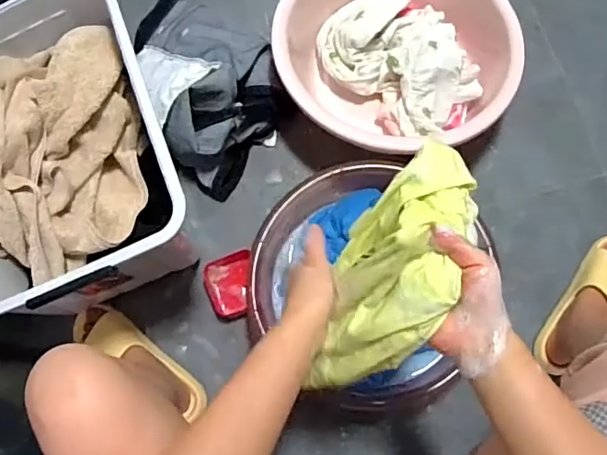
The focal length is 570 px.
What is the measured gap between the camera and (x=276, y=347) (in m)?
0.453

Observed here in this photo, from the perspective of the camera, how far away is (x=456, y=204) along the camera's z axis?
467mm

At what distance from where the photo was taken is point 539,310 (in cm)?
85.6

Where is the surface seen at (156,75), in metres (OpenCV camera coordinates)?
(-0.237, -0.240, 0.865)

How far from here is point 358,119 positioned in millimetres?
934

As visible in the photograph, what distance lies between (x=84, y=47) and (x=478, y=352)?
64.4 centimetres

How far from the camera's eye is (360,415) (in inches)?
32.63

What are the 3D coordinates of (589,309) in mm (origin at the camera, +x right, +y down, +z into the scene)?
(412, 130, 745)

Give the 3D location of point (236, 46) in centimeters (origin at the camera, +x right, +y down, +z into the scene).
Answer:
(-11.5, -30.5, 92.0)

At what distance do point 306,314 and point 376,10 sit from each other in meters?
0.623

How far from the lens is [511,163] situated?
939mm

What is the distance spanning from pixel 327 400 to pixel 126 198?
16.02 inches

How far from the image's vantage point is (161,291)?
2.886 ft

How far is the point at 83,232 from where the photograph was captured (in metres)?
0.724

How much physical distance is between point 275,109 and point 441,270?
0.572 meters

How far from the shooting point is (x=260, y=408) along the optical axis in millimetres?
412
